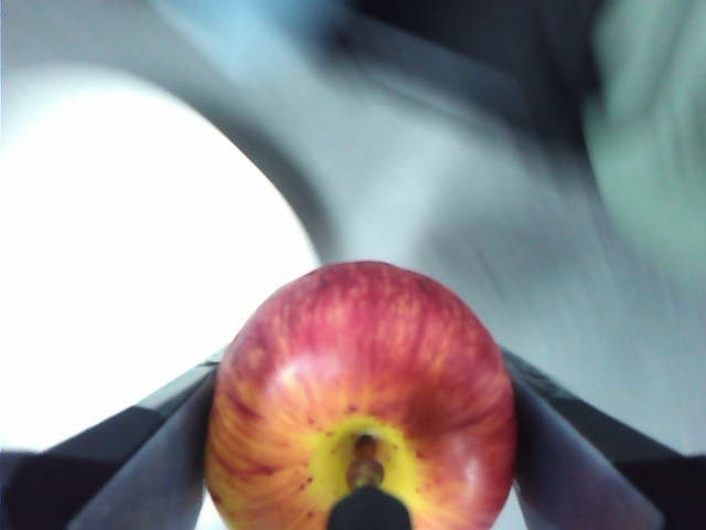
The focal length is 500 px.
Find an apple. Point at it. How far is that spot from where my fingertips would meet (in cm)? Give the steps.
Where the fingertips would meet: pixel (361, 359), depth ~ 13.4 cm
Apple: pixel (364, 378), depth ~ 9.0 cm
Ahead = object depth - fingertip depth = 9.0 - 13.4 = -4.4 cm
Right of the fingertips ~ 0.1 cm
Down from the fingertips ~ -0.5 cm
Total distance = sqrt(ahead**2 + right**2 + down**2) = sqrt((-4.4)**2 + 0.1**2 + (-0.5)**2) = 4.4 cm
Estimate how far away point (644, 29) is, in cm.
20.2
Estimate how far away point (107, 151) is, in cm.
23.8
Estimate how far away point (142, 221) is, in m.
0.243
